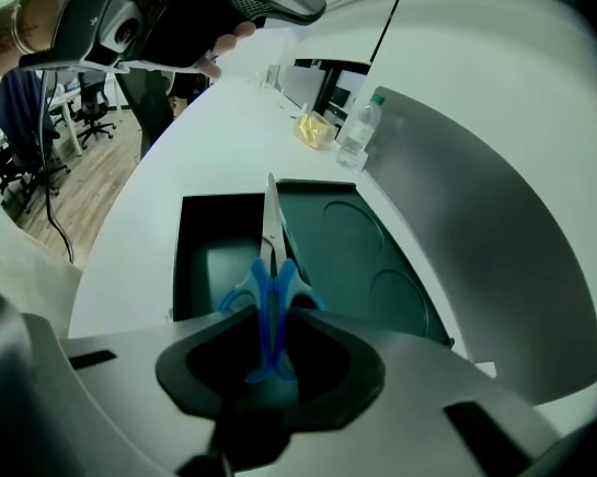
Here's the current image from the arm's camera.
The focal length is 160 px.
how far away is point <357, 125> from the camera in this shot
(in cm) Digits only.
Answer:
38.4
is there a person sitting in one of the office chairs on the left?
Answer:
no, nobody's there
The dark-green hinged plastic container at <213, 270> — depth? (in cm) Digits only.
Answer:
17.4
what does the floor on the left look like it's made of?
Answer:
it looks like wood or wood-effect planks.
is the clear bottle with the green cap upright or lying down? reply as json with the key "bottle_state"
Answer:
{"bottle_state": "upright"}
